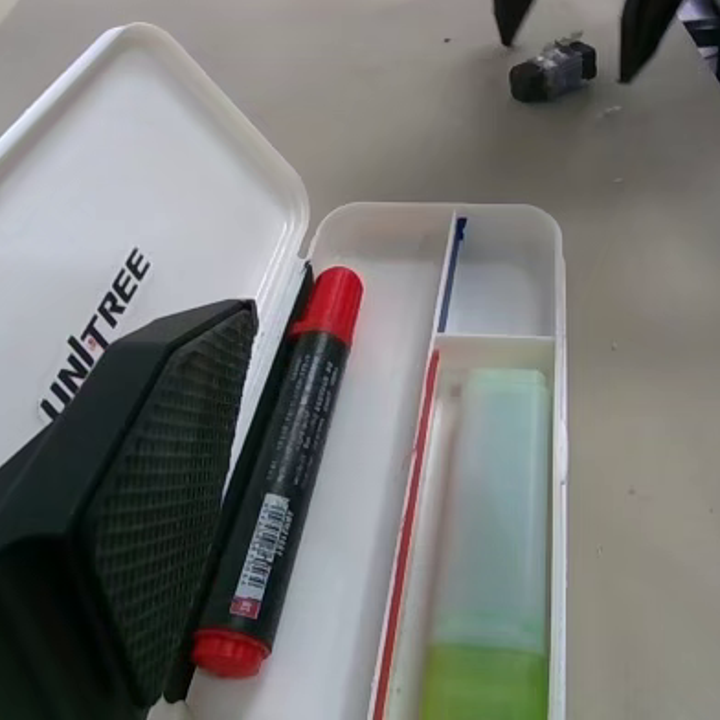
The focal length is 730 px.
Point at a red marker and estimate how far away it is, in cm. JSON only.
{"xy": [280, 471], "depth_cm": 18.5}
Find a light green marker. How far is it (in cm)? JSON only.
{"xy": [485, 555], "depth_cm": 17.8}
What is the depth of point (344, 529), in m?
0.191
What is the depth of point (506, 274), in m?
0.251
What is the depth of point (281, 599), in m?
0.170
